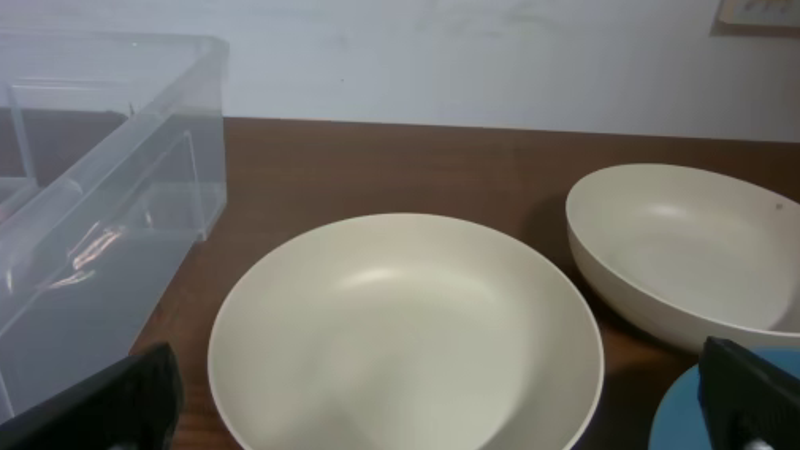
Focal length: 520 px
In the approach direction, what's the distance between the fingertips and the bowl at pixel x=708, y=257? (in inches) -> 11.1 in
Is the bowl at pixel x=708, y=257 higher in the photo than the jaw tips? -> yes
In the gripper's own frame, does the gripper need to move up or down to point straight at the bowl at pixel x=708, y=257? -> down
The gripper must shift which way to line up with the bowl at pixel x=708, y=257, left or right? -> right
